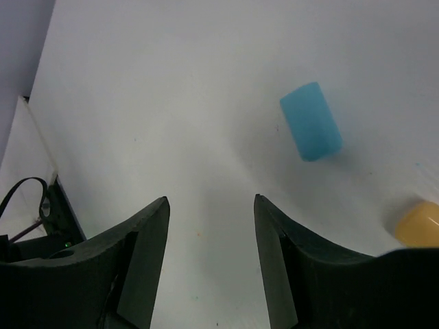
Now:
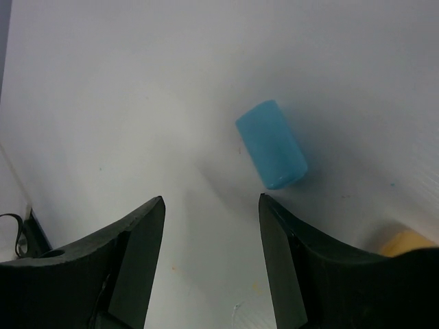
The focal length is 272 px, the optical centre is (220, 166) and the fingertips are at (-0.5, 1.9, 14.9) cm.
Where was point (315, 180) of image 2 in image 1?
[346, 156]
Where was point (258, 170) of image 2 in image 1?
[296, 144]
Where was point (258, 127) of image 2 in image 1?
[302, 105]
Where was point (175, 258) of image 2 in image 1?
[201, 225]
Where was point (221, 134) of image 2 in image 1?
[263, 112]
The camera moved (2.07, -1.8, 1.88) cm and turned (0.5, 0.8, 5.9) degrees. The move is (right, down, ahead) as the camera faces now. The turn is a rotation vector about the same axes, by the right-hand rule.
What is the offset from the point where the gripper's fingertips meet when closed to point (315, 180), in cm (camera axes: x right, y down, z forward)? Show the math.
In image 1: (346, 156)
Lens distortion: small
Without the rotation = (346, 156) rotated by (-0.5, -0.8, -5.9) degrees = (340, 146)
Parallax in y = 146 − 180 = -34 px
Pixels from centre = 146 − 166 = -20 px
Depth = (focal length × move down − pixels from centre × move ahead) / parallax = (272 × (-1.8) − (-20) × 1.88) / (-34) = (-489.6 − (-37.6)) / (-34) = -452 / (-34) = 13.3 cm
Right of the camera = (x − centre x) × depth / focal length = (315 − 220) × 13.3 / 272 = 4.6 cm
Down from the camera = (y − centre y) × depth / focal length = (180 − 166) × 13.3 / 272 = 0.7 cm
Offset = (right, down, depth) − fingertips = (4.6, 0.7, 13.3) − (-0.5, 1.9, 14.9) = (5.1, -1.2, -1.6) cm
Would closing now pinch that exact spot? no
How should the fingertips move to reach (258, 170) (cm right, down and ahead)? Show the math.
In image 1: (296, 144)
Lens distortion: small
Without the rotation = (296, 144) rotated by (-0.5, -0.8, -5.9) degrees = (289, 139)
Parallax in x = 289 − 258 = 31 px
Pixels from centre = 289 − 220 = 69 px
Depth = (focal length × move right − pixels from centre × move ahead) / parallax = (272 × 2.07 − 69 × 1.88) / 31 = (563.04 − 129.72) / 31 = 433.32 / 31 = 14.0 cm
Right of the camera = (x − centre x) × depth / focal length = (258 − 220) × 14.0 / 272 = 2.0 cm
Down from the camera = (y − centre y) × depth / focal length = (170 − 166) × 14.0 / 272 = 0.2 cm
Offset = (right, down, depth) − fingertips = (2.0, 0.2, 14.0) − (-0.5, 1.9, 14.9) = (2.5, -1.7, -0.9) cm
Would closing now pinch that exact spot? maybe
